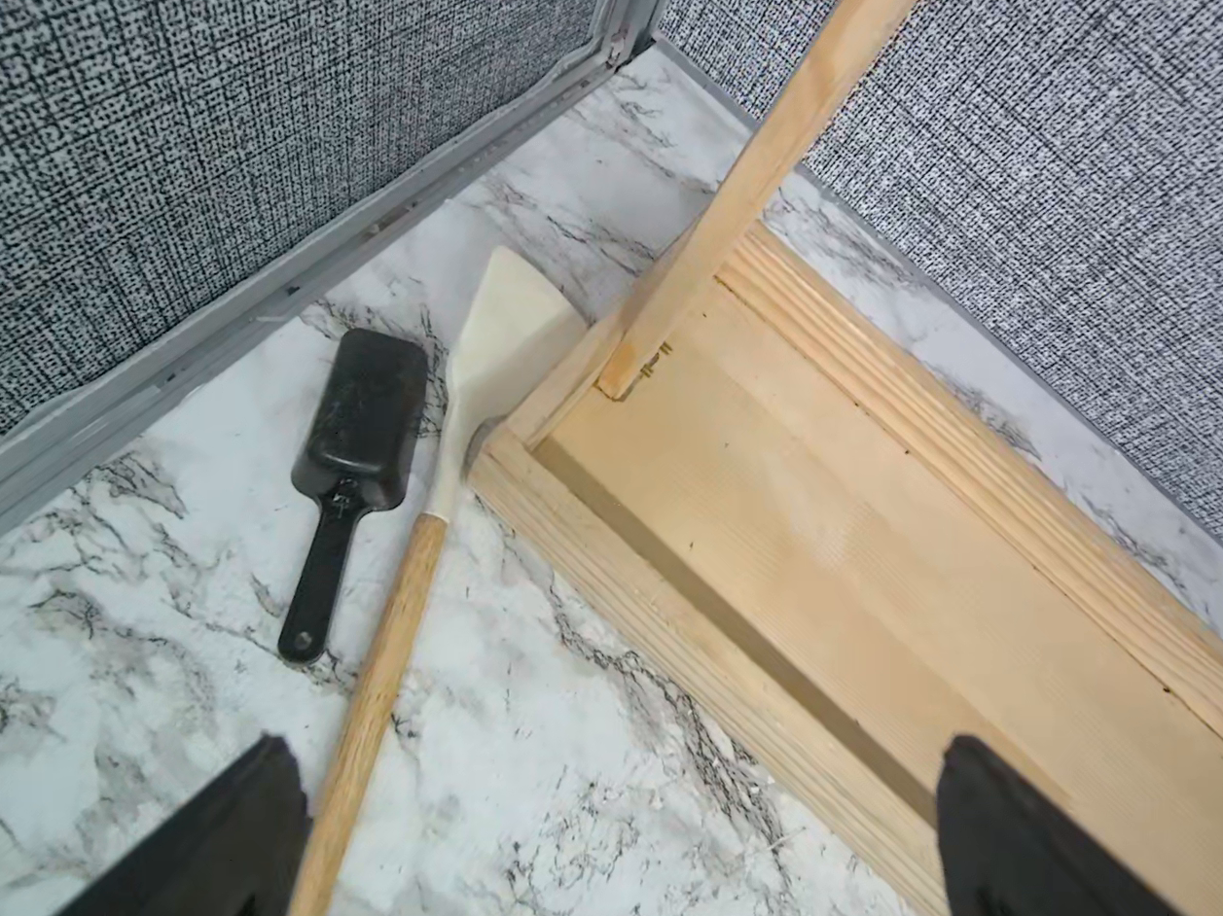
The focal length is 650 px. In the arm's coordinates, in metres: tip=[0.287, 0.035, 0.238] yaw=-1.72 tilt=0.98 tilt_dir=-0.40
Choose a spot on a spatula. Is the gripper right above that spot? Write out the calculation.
Spatula: at (523, 327)
Spot straight below the gripper: (428, 756)
Error right in the image: about 0.025 m
Error up in the image: about 0.193 m
Image right, in the arm's axes = (cos(yaw), sin(yaw)) = (cos(-1.72), sin(-1.72)) = (-0.149, -0.989)
Image up, in the arm's axes = (-sin(yaw), cos(yaw)) = (0.989, -0.149)
Move = error right * image right + error up * image up = 0.025 * (-0.149, -0.989) + 0.193 * (0.989, -0.149) = (0.187, -0.053) m
New position = tip + move = (0.287, 0.035) + (0.187, -0.053) = (0.474, -0.018) m
Length of the move = sqrt(0.187^2 + (-0.053)^2) = 0.194 m
Lined up (within 0.02 m)? 0.194 >= 0.02, so no
